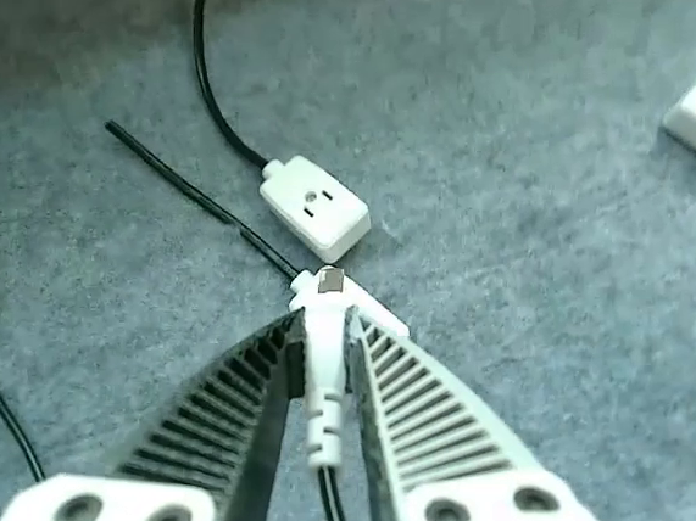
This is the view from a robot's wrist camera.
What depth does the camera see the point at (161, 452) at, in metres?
0.086 m
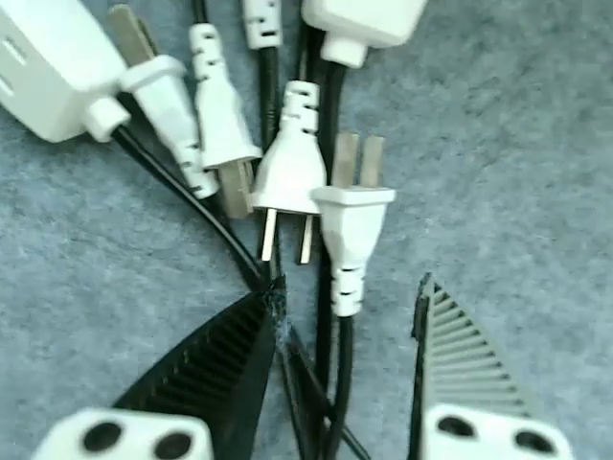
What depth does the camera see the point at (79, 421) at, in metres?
0.073 m
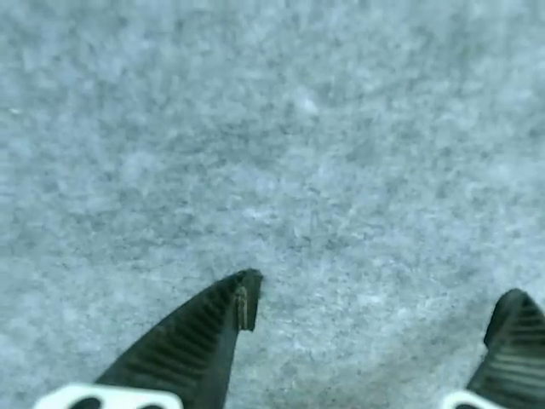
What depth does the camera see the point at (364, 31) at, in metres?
0.093 m
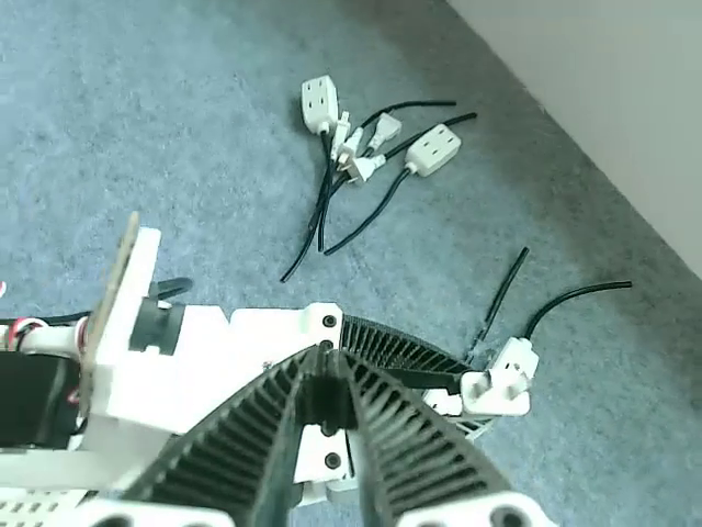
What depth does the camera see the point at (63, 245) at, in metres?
0.386 m
